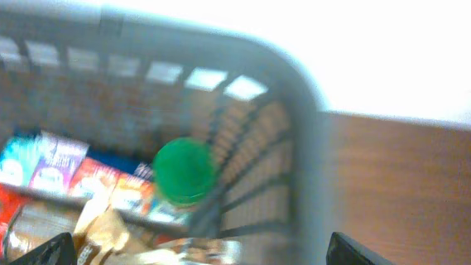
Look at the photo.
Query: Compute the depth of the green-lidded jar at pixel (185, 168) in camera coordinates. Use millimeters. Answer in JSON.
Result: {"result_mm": 307}
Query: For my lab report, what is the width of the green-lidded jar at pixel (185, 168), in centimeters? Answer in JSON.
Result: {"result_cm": 7.0}
